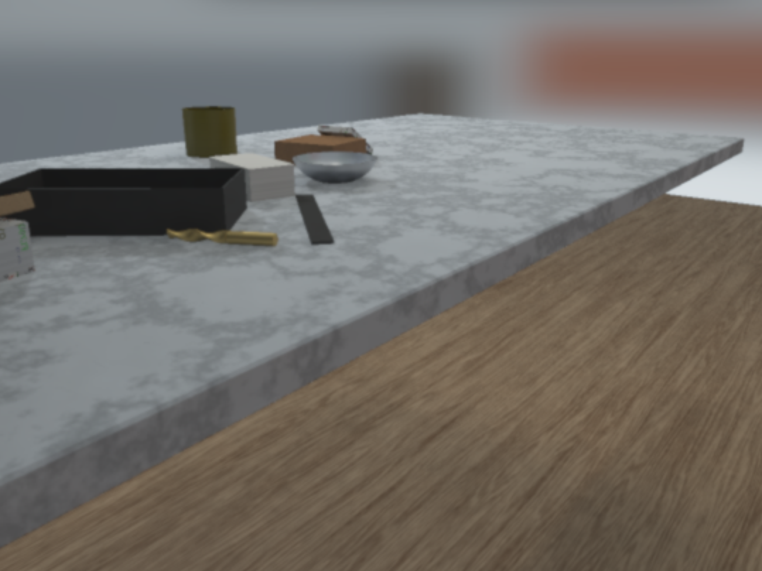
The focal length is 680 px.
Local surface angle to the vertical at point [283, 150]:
1 degree
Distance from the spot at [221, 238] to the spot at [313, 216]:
0.111 meters
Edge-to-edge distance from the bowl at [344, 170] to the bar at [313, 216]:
0.056 meters
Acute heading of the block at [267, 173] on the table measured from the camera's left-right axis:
53 degrees
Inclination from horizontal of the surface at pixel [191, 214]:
90 degrees
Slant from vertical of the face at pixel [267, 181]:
0 degrees
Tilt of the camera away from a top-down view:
70 degrees
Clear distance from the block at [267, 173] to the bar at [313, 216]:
0.007 meters
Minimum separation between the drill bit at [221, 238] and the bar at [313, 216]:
0.028 meters
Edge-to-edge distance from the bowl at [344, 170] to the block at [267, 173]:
0.037 meters
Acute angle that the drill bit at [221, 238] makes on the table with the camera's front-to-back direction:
78 degrees
